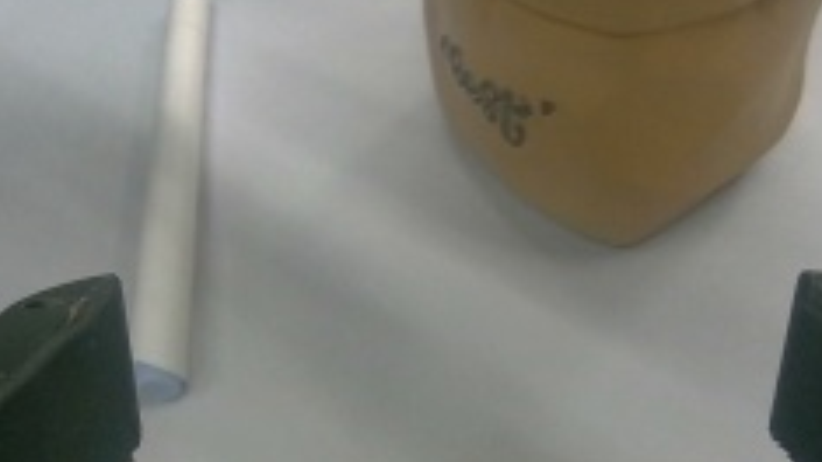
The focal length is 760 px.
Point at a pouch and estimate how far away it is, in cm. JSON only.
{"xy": [620, 8], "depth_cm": 11.8}
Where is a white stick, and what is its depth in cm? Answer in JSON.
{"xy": [173, 201], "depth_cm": 19.1}
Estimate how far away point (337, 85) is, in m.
0.212
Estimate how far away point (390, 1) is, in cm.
22.9
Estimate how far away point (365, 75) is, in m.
0.213
